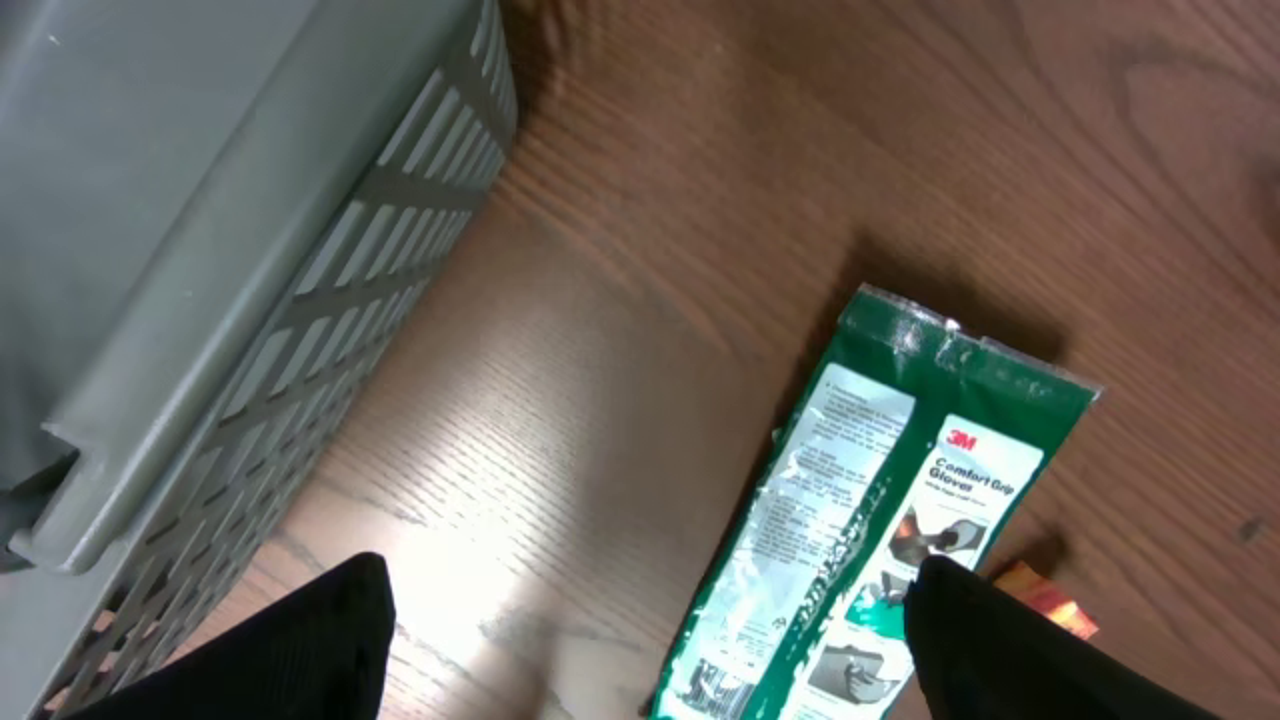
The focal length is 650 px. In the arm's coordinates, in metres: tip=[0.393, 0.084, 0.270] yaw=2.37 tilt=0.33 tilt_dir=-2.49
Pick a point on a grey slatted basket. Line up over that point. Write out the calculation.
Grey slatted basket: pixel (167, 509)
Where the gripper would land: (620, 355)
Error right in the picture ≈ -0.121 m
Error up in the picture ≈ -0.016 m
Picture right, in the arm's axes = (cos(yaw), sin(yaw)) = (cos(2.37), sin(2.37)) = (-0.717, 0.697)
Picture up, in the arm's axes = (-sin(yaw), cos(yaw)) = (-0.697, -0.717)
Move = error right × picture right + error up × picture up = -0.121 × (-0.717, 0.697) + (-0.016) × (-0.697, -0.717) = (0.098, -0.073) m
Goal = tip + move = (0.393, 0.084) + (0.098, -0.073) = (0.491, 0.011) m
Distance to move = √(0.098² + (-0.073)²) = 0.122 m
Lined up to begin with (within 0.02 m)? 0.122 ≥ 0.02, so no
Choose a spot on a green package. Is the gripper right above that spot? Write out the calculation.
Green package: pixel (931, 423)
Where the gripper would land: (620, 355)
Error right in the picture ≈ 0.164 m
Error up in the picture ≈ -0.030 m
Picture right, in the arm's axes = (cos(yaw), sin(yaw)) = (cos(2.37), sin(2.37)) = (-0.717, 0.697)
Picture up, in the arm's axes = (-sin(yaw), cos(yaw)) = (-0.697, -0.717)
Move = error right × picture right + error up × picture up = 0.164 × (-0.717, 0.697) + (-0.030) × (-0.697, -0.717) = (-0.097, 0.136) m
Goal = tip + move = (0.393, 0.084) + (-0.097, 0.136) = (0.296, 0.220) m
Distance to move = √((-0.097)² + 0.136²) = 0.167 m
Lined up (within 0.02 m)? 0.167 ≥ 0.02, so no
